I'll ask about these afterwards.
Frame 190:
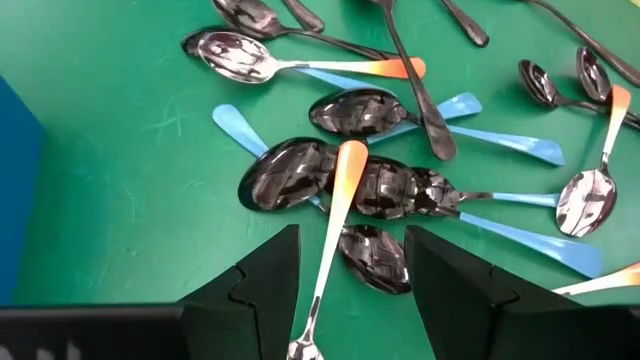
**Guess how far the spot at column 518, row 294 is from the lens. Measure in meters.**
0.062 m

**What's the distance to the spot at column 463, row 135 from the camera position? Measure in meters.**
0.244 m

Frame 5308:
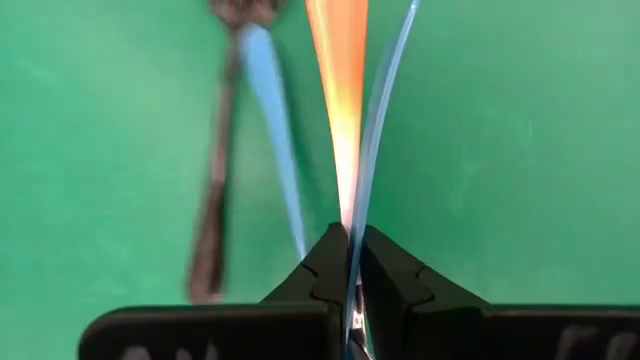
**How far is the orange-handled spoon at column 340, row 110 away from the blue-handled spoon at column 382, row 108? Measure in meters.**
0.018 m

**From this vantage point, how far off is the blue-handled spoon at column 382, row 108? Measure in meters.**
0.134 m

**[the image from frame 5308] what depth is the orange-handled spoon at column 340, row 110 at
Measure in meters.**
0.129 m

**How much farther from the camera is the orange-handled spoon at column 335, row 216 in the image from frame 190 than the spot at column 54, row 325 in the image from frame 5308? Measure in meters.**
0.055 m

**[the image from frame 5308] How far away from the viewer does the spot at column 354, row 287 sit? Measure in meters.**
0.093 m

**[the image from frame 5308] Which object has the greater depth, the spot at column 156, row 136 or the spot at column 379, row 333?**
the spot at column 156, row 136

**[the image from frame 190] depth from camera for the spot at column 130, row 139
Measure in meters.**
0.208 m

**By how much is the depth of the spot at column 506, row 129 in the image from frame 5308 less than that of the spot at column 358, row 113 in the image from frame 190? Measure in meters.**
0.090 m

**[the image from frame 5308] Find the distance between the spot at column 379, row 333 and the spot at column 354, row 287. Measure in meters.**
0.018 m

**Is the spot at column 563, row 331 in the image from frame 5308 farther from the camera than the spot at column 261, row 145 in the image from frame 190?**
no

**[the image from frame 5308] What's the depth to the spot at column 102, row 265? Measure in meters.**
0.139 m

